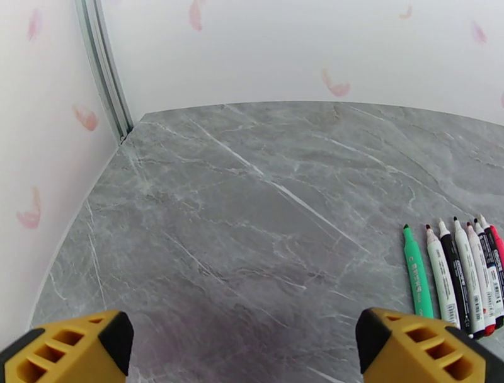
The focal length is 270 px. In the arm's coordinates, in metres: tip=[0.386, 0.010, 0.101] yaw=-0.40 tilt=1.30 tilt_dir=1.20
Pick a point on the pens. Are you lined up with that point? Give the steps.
Pens: at (457, 283)
Where the gripper would land, going straight down: (261, 368)
Gap right in the image ≈ 0.174 m
Gap up in the image ≈ 0.033 m
Image right, in the arm's axes = (cos(yaw), sin(yaw)) = (cos(-0.40), sin(-0.40)) = (0.921, -0.389)
Image up, in the arm's axes = (-sin(yaw), cos(yaw)) = (0.389, 0.921)
Move = gap right * image right + gap up * image up = 0.174 * (0.921, -0.389) + 0.033 * (0.389, 0.921) = (0.173, -0.037) m
New position = tip + move = (0.386, 0.010) + (0.173, -0.037) = (0.559, -0.027) m
Distance to move = sqrt(0.173^2 + (-0.037)^2) = 0.177 m
Lined up (within 0.02 m)? 0.177 >= 0.02, so no
